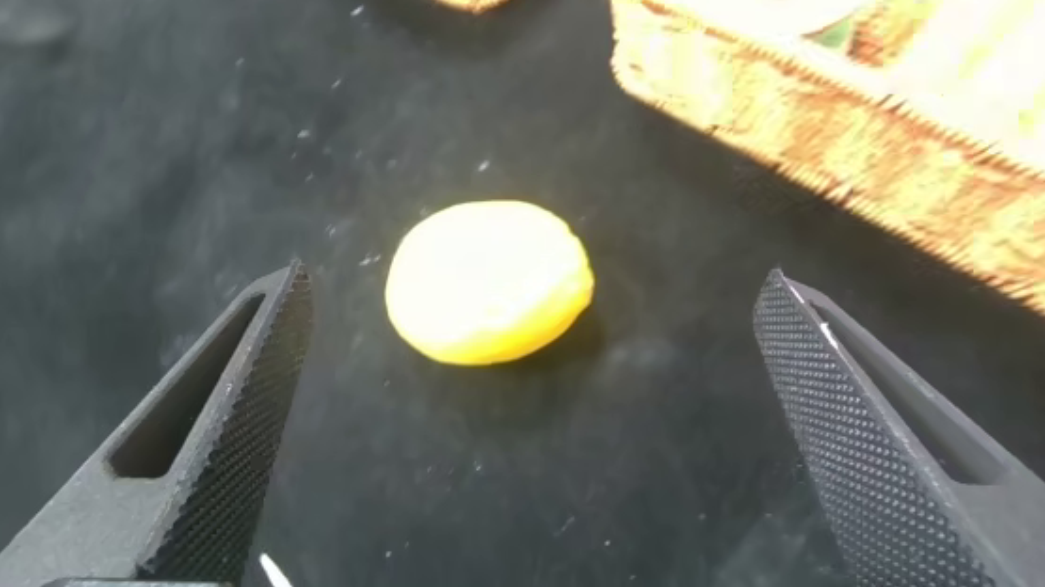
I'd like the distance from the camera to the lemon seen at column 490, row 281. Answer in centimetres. Close to 23.0 centimetres.
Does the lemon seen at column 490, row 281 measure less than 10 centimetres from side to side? yes
